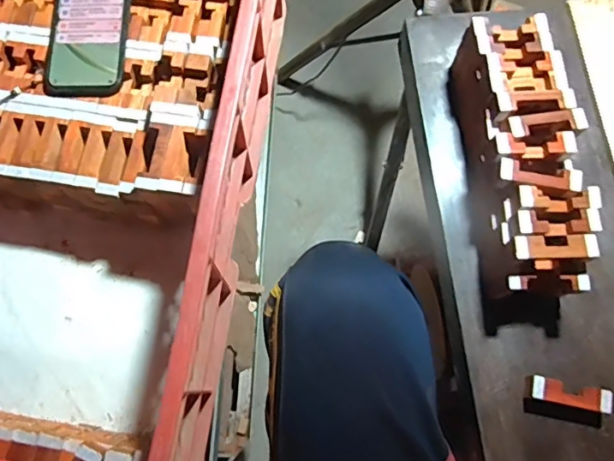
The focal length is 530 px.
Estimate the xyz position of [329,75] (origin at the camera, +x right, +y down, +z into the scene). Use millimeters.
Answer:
(62, -438, 1530)

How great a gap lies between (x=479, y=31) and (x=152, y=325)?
1.534 ft

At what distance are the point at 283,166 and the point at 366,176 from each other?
232 millimetres

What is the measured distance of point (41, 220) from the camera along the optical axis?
23.39 inches

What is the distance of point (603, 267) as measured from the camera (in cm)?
59.4

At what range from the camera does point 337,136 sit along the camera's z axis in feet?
4.97

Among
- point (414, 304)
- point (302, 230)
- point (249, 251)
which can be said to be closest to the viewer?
point (414, 304)

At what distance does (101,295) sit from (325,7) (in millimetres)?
1416

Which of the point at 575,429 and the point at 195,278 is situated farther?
the point at 575,429

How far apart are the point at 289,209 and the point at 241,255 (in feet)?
0.80

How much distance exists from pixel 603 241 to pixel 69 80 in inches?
23.65

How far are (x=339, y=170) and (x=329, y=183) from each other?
0.05 meters

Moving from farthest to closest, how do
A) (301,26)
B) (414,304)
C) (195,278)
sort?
1. (301,26)
2. (414,304)
3. (195,278)

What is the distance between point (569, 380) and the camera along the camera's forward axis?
0.56 meters

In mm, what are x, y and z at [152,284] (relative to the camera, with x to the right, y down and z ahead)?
(-168, 59, 566)

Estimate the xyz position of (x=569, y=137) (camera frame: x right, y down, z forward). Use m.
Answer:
(0.262, -0.092, 0.542)

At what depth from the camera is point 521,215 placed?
1.698 feet

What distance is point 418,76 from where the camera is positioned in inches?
25.96

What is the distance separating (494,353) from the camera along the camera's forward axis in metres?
0.56

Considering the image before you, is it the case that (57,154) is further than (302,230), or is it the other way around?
(302,230)

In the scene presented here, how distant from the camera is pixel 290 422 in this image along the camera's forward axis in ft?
1.57

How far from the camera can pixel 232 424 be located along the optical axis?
45.75 inches

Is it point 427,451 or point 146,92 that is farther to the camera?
point 146,92
